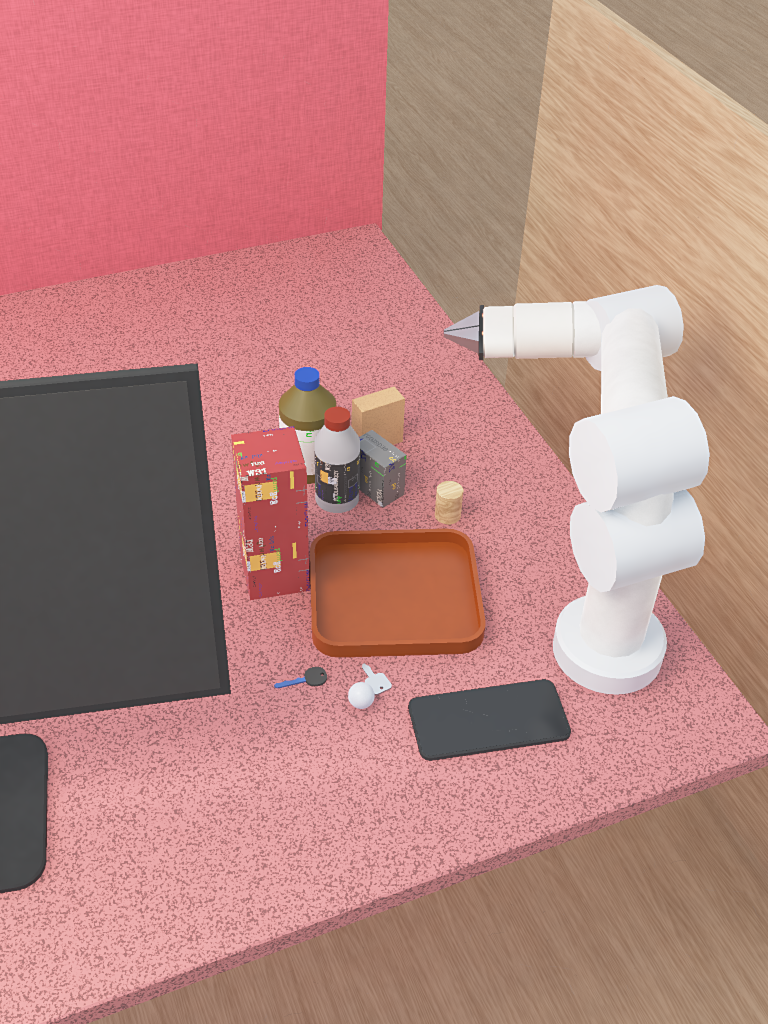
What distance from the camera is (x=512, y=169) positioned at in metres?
3.50

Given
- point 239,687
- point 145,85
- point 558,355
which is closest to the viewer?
point 239,687

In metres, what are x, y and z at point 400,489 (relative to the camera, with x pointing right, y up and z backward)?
(0.020, 0.028, -1.456)

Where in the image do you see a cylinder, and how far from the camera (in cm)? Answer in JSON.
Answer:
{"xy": [448, 502], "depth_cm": 140.9}

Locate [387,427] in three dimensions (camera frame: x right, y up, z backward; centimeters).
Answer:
(0.4, 10.7, -151.0)

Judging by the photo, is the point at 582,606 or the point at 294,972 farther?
the point at 294,972

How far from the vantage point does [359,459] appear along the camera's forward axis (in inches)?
55.65

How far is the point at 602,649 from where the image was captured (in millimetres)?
1246

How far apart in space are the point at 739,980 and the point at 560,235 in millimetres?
1194

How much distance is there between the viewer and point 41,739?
1186 mm

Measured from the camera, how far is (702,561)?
1.82 m

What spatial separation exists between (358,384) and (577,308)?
32.3 centimetres

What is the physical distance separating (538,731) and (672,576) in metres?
0.78

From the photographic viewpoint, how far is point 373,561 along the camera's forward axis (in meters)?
1.38

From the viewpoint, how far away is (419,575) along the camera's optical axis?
1369mm

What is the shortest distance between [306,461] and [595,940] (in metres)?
0.89

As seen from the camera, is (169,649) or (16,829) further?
(16,829)

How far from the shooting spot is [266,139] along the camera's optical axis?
5.766 ft
